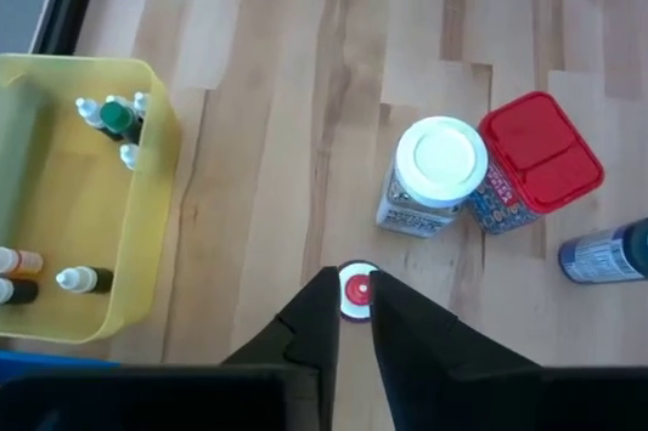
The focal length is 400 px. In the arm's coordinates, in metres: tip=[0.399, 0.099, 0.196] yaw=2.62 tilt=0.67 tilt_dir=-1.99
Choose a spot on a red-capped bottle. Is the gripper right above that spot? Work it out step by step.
Red-capped bottle: at (358, 293)
Going straight down, the gripper lands at: (354, 321)
Error right in the image ≈ 0.002 m
Error up in the image ≈ 0.007 m
Image right, in the arm's axes = (cos(yaw), sin(yaw)) = (cos(2.62), sin(2.62)) = (-0.867, 0.498)
Image up, in the arm's axes = (-sin(yaw), cos(yaw)) = (-0.498, -0.867)
Move = error right * image right + error up * image up = 0.002 * (-0.867, 0.498) + 0.007 * (-0.498, -0.867) = (-0.005, -0.005) m
New position = tip + move = (0.399, 0.099) + (-0.005, -0.005) = (0.394, 0.094) m
Length of the move = sqrt((-0.005)^2 + (-0.005)^2) = 0.007 m
Lined up (within 0.02 m)? 0.007 < 0.02, so yes
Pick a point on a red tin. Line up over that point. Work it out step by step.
Red tin: at (536, 158)
Going straight down, the gripper lands at: (354, 321)
Error right in the image ≈ 0.104 m
Error up in the image ≈ 0.083 m
Image right, in the arm's axes = (cos(yaw), sin(yaw)) = (cos(2.62), sin(2.62)) = (-0.867, 0.498)
Image up, in the arm's axes = (-sin(yaw), cos(yaw)) = (-0.498, -0.867)
Move = error right * image right + error up * image up = 0.104 * (-0.867, 0.498) + 0.083 * (-0.498, -0.867) = (-0.132, -0.020) m
New position = tip + move = (0.399, 0.099) + (-0.132, -0.020) = (0.267, 0.079) m
Length of the move = sqrt((-0.132)^2 + (-0.020)^2) = 0.134 m
Lined up to begin with (within 0.02 m)? 0.134 >= 0.02, so no
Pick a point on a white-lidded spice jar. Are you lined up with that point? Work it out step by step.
White-lidded spice jar: at (435, 176)
Going straight down, the gripper lands at: (354, 321)
Error right in the image ≈ 0.041 m
Error up in the image ≈ 0.061 m
Image right, in the arm's axes = (cos(yaw), sin(yaw)) = (cos(2.62), sin(2.62)) = (-0.867, 0.498)
Image up, in the arm's axes = (-sin(yaw), cos(yaw)) = (-0.498, -0.867)
Move = error right * image right + error up * image up = 0.041 * (-0.867, 0.498) + 0.061 * (-0.498, -0.867) = (-0.066, -0.032) m
New position = tip + move = (0.399, 0.099) + (-0.066, -0.032) = (0.333, 0.067) m
Length of the move = sqrt((-0.066)^2 + (-0.032)^2) = 0.073 m
Lined up (within 0.02 m)? 0.073 >= 0.02, so no
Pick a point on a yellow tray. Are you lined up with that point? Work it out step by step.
Yellow tray: at (151, 176)
Going straight down, the gripper lands at: (354, 321)
Error right in the image ≈ -0.137 m
Error up in the image ≈ 0.094 m
Image right, in the arm's axes = (cos(yaw), sin(yaw)) = (cos(2.62), sin(2.62)) = (-0.867, 0.498)
Image up, in the arm's axes = (-sin(yaw), cos(yaw)) = (-0.498, -0.867)
Move = error right * image right + error up * image up = -0.137 * (-0.867, 0.498) + 0.094 * (-0.498, -0.867) = (0.072, -0.150) m
New position = tip + move = (0.399, 0.099) + (0.072, -0.150) = (0.471, -0.051) m
Length of the move = sqrt(0.072^2 + (-0.150)^2) = 0.166 m
Lined up (within 0.02 m)? 0.166 >= 0.02, so no
